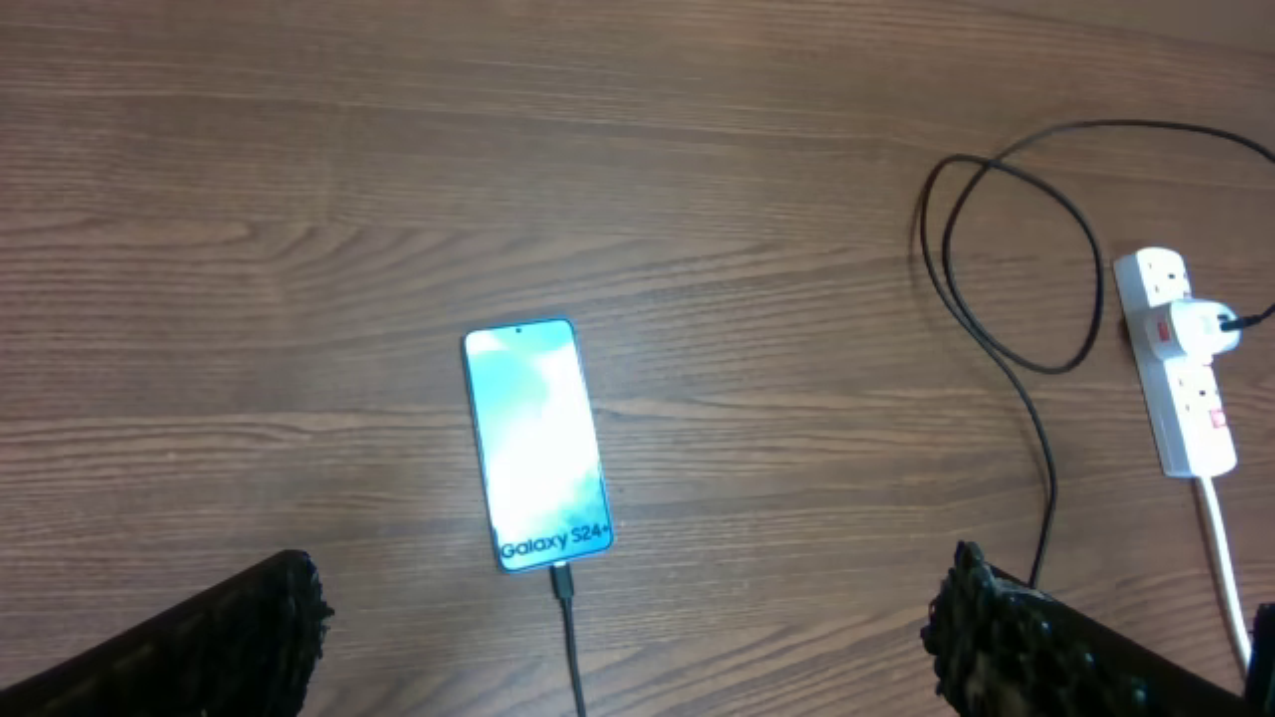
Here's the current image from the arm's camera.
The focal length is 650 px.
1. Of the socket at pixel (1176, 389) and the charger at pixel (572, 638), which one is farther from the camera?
the socket
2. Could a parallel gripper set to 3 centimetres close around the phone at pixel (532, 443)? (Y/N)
N
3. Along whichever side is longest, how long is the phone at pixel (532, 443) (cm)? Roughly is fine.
16 centimetres
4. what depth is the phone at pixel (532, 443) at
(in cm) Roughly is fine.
42 centimetres
